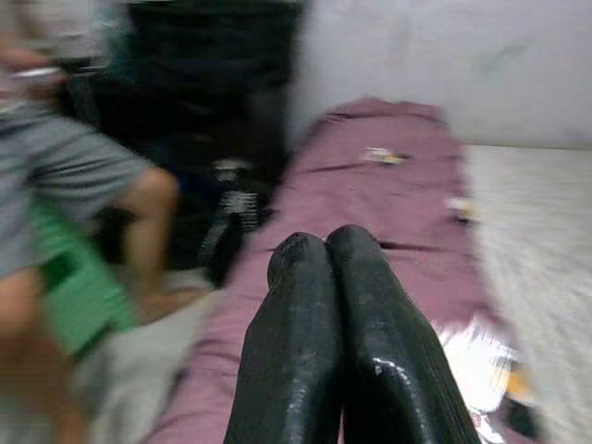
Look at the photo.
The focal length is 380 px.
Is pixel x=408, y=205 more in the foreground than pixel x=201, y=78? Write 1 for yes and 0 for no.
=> 1
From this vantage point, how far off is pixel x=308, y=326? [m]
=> 0.060 meters.
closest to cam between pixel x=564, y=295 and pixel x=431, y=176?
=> Pixel x=564, y=295.
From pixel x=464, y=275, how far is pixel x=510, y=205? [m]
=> 0.366 meters.
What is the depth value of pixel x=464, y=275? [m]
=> 0.643 meters.
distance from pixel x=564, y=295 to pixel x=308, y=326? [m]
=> 0.740 meters.
